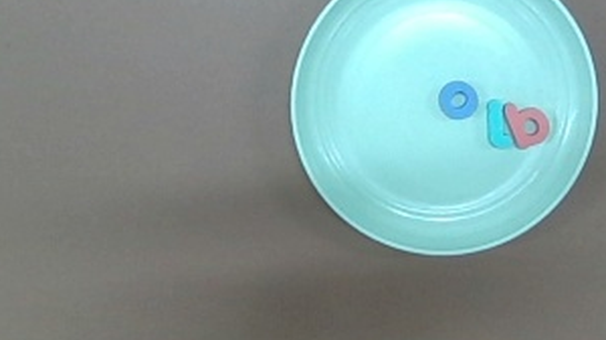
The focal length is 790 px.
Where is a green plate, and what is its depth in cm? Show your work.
Position in the image: (427, 179)
Edge pixels: (291, 103), (596, 103)
Size in the image = 596 - 291 = 305 px
Actual size ≈ 19.6 cm
Distance from the camera = focal length * actual size / size in the image = 790 * 19.6 / 305 = 50.8 cm
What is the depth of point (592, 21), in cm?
52.3
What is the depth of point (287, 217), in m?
0.54
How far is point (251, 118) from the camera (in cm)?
53.0
